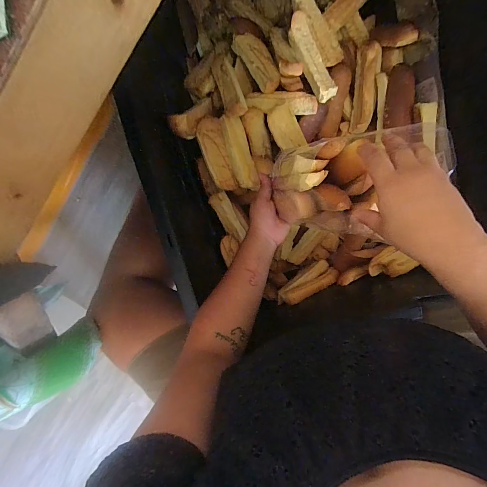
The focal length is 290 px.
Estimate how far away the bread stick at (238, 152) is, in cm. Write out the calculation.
Endpoints: (227, 113), (251, 190)
Real size ≈ 14.2 cm
Apparent size = √((251 - 227)² + (190 - 113)²) = 81 px
Distance = focal length · real size / apparent size = 290 · 14.2 / 81 = 50.8 cm
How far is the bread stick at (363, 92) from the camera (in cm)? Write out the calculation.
Endpoints: (371, 41), (361, 133)
Real size ≈ 16.3 cm
Apparent size = √((371 - 361)² + (133 - 41)²) = 93 px
Distance = focal length · real size / apparent size = 290 · 16.3 / 93 = 50.8 cm
